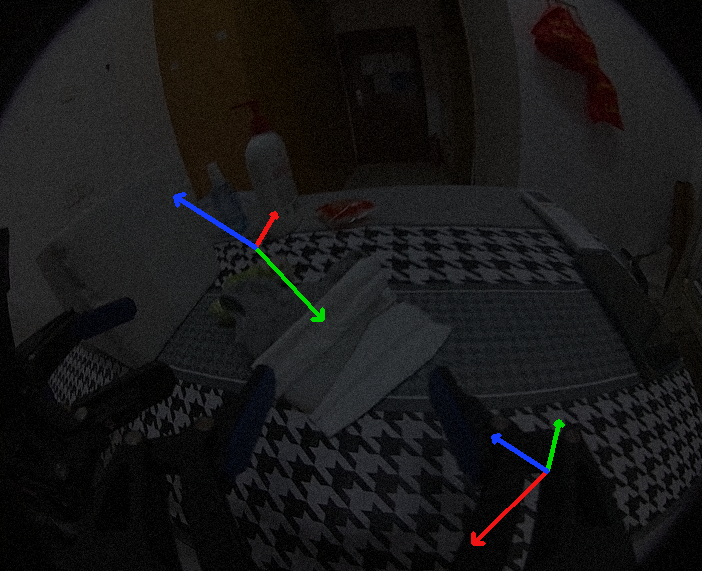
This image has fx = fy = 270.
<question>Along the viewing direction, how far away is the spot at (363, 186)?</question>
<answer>Roughly 2.74 meters.</answer>
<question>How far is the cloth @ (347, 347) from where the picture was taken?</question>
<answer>About 0.19 meters.</answer>
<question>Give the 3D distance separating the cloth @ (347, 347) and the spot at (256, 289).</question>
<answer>The distance is about 0.09 meters.</answer>
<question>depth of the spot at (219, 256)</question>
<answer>It's about 0.36 meters away.</answer>
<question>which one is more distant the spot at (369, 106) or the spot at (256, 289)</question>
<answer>The spot at (369, 106) lies farther out.</answer>
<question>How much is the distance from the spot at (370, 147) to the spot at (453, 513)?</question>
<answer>Roughly 3.94 meters in a straight line.</answer>
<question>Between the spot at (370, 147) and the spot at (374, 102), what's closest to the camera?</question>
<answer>Looks like the spot at (374, 102).</answer>
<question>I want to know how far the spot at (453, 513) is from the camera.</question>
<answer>I'd say 0.10 meters.</answer>
